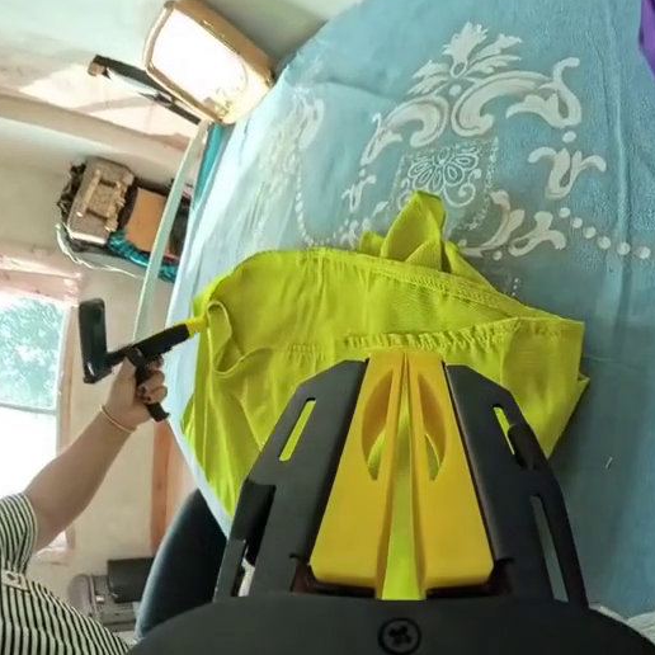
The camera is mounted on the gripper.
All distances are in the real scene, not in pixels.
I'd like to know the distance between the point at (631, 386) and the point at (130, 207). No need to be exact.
roughly 3270 mm
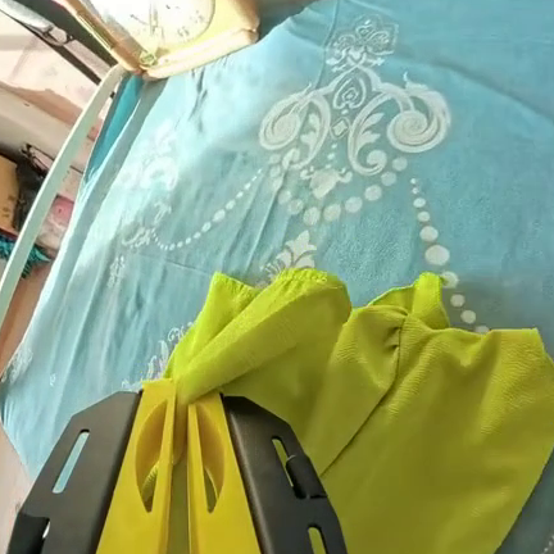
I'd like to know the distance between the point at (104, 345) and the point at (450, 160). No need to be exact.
roughly 589 mm
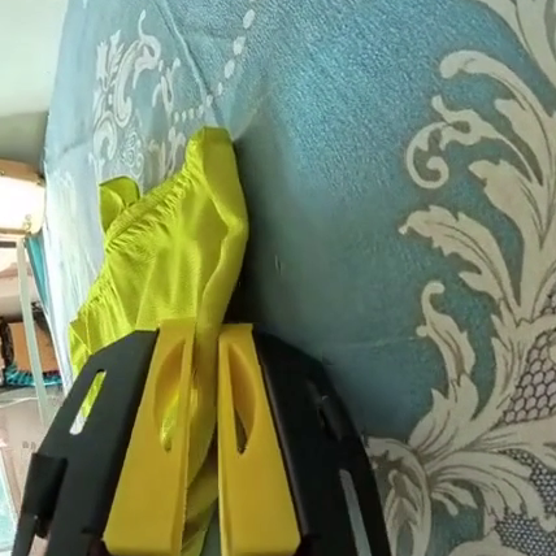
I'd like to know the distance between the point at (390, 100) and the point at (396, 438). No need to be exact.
roughly 137 mm
